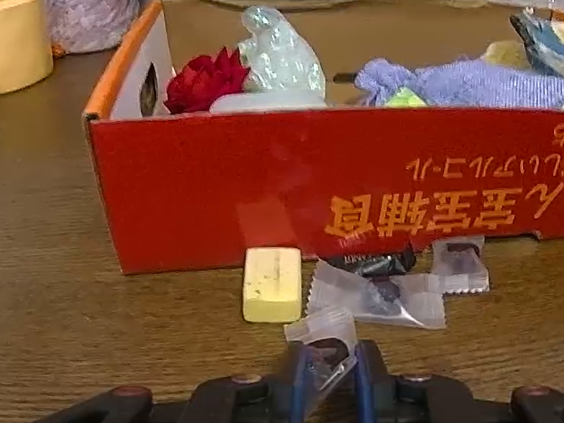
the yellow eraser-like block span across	0.8 in.
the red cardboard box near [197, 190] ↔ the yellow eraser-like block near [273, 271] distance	1.7 in.
